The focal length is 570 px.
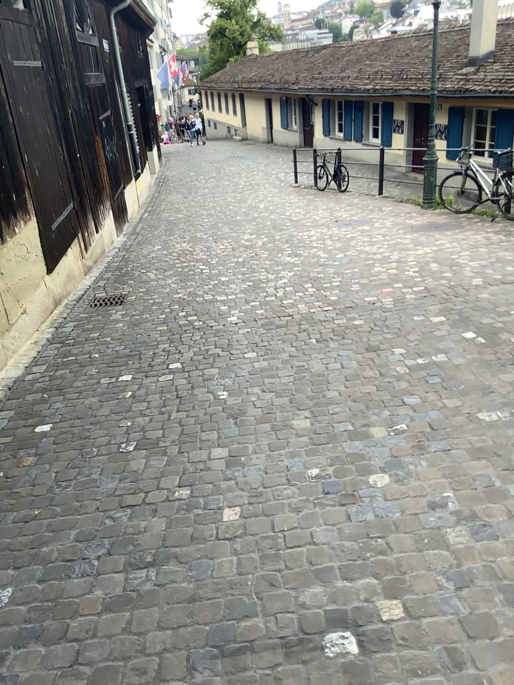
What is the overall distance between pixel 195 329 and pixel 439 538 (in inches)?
119

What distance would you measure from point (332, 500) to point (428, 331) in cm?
204

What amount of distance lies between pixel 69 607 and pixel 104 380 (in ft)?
6.88

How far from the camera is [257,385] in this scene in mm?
3570

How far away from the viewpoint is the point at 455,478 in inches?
93.9

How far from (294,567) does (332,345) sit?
86.1 inches

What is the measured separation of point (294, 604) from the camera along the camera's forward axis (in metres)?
1.85

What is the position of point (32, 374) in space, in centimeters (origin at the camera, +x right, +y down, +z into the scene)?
(-165, 29, 419)

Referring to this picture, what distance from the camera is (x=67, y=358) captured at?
440 cm

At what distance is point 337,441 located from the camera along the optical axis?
281 cm

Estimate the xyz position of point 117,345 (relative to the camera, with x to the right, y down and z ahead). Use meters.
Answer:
(-1.11, 0.08, 4.55)

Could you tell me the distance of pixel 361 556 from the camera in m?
2.02

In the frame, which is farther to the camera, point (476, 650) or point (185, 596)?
point (185, 596)

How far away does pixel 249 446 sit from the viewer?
2873 millimetres

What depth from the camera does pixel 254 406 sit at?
3.30m

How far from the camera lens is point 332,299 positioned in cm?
492

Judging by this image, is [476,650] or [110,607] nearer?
[476,650]

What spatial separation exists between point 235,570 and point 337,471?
2.36 ft

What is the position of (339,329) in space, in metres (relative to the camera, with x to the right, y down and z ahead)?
(0.64, -0.04, 4.30)

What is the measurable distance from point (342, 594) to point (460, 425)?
1.24 metres
